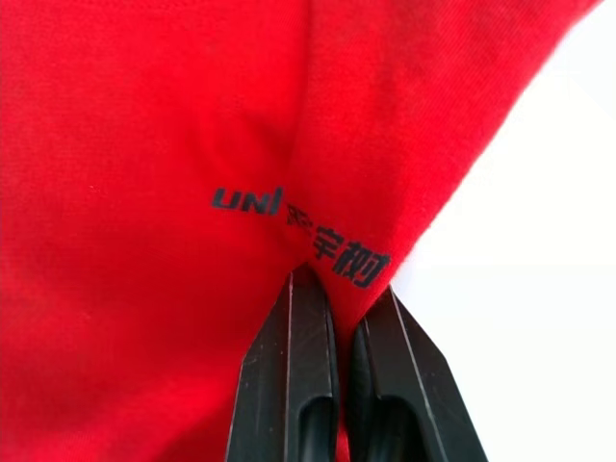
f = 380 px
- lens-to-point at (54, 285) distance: 9.6 cm
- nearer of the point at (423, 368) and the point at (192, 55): the point at (423, 368)
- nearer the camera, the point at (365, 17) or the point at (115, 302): the point at (365, 17)
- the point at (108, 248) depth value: 9.5 cm
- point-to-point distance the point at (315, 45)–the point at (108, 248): 7.0 cm
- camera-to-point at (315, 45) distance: 7.5 cm
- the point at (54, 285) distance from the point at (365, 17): 9.7 cm
